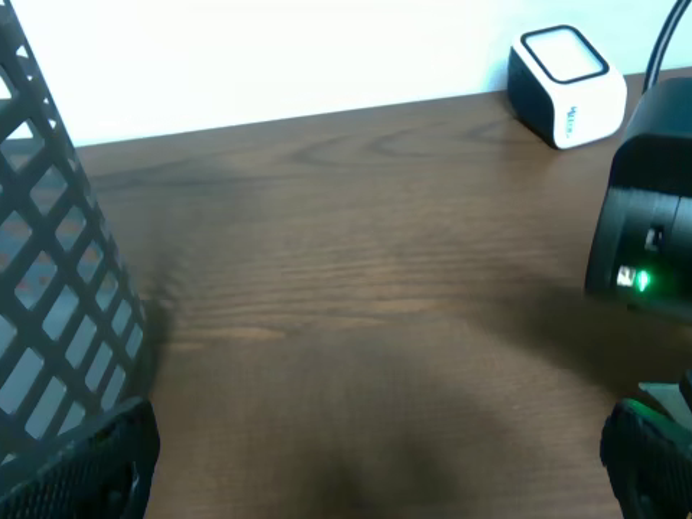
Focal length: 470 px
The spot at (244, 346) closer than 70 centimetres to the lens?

Yes

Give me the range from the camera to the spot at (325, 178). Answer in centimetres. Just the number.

49.1

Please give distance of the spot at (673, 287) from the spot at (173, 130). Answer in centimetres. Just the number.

59.3

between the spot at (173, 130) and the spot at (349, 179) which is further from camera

spot at (173, 130)

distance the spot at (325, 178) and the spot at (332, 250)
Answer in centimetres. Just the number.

11.1

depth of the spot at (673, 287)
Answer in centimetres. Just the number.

12.4

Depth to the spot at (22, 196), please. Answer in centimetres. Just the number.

20.4

